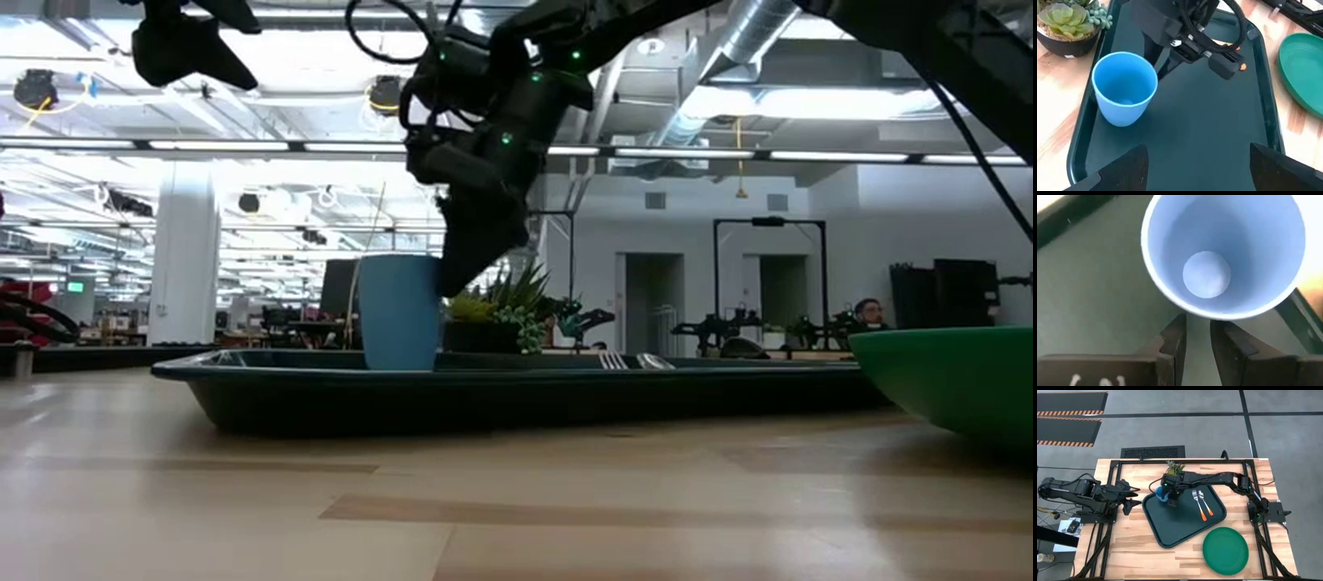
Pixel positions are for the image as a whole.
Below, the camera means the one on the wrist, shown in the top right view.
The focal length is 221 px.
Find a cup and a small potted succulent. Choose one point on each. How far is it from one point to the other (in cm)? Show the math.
Cup: at (1125, 89), depth ≈ 33.7 cm
Small potted succulent: at (1064, 18), depth ≈ 32.0 cm
Difference across the image ≈ 13.5 cm
Depth difference = 33.7 − 32.0 = 1.7 cm
Straight-line distance = √(difference across the image² + depth difference²) = √(13.5² + 1.7²) = 13.6 cm
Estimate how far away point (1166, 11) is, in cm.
22.6
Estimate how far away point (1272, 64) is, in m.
0.542
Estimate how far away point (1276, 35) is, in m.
0.602
